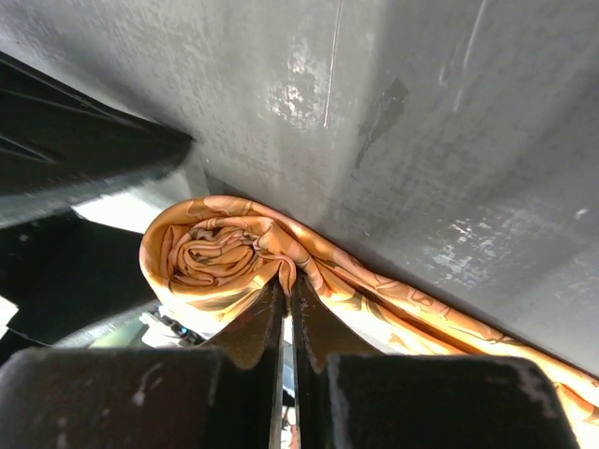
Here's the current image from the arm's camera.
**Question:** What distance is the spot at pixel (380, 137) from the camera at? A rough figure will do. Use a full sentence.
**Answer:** The scene depth at the spot at pixel (380, 137) is 7 cm.

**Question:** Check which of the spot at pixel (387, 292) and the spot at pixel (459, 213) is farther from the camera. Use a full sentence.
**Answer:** As for the spot at pixel (387, 292) and the spot at pixel (459, 213), the farther away is the spot at pixel (387, 292).

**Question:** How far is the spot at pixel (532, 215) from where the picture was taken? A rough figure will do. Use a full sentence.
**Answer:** The z-distance from the camera to the spot at pixel (532, 215) is 7 cm.

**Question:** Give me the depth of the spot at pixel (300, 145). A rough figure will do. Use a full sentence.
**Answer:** Relative to the camera, the spot at pixel (300, 145) sits at a depth of 9 cm.

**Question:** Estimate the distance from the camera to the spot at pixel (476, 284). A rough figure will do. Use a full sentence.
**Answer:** The distance from the camera to the spot at pixel (476, 284) is 10 cm.

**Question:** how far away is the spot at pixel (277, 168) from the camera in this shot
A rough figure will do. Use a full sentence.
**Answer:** The range from the camera to the spot at pixel (277, 168) is 10 cm.

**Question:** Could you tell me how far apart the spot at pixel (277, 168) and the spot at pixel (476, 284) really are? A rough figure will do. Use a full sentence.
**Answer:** The spot at pixel (277, 168) and the spot at pixel (476, 284) sit about 6 cm from each other.

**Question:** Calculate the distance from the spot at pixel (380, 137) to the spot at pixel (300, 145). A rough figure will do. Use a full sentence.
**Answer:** As the crow flies, the spot at pixel (380, 137) to the spot at pixel (300, 145) is 2 cm.

